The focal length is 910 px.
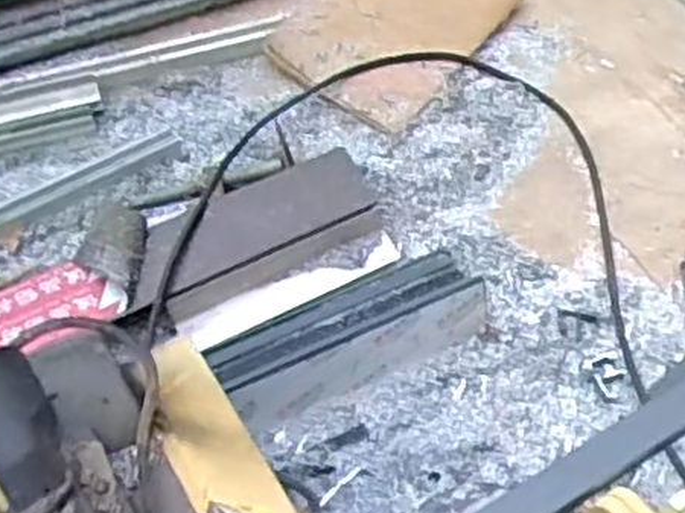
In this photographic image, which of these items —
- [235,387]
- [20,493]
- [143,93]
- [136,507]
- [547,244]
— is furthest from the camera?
[143,93]

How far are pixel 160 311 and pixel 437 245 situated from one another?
269 mm

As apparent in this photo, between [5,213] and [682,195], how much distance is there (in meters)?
0.672

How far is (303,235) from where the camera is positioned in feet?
2.787

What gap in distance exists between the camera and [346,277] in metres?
0.853

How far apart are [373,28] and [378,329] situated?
15.77 inches

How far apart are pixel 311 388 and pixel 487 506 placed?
224 mm

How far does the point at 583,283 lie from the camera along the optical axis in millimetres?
850

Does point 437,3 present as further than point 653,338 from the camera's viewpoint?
Yes

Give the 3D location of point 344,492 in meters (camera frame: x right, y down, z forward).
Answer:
(0.002, 0.187, 0.731)

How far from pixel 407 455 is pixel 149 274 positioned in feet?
0.888

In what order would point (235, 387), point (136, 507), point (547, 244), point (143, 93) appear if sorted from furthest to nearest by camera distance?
point (143, 93), point (547, 244), point (235, 387), point (136, 507)

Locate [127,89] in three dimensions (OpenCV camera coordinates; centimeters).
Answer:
(-23.6, -18.4, 99.8)

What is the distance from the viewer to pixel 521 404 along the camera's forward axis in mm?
785

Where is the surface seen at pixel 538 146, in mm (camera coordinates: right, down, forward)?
(203, -114, 936)

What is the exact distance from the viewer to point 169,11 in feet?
3.482

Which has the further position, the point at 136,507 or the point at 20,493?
the point at 136,507

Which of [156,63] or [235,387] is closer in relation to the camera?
[235,387]

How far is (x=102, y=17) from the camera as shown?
40.84 inches

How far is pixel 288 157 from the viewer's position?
921 millimetres

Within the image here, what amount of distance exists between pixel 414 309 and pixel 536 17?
451mm

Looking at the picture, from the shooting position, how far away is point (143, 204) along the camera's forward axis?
35.69 inches

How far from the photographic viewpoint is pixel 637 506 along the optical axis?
0.687m
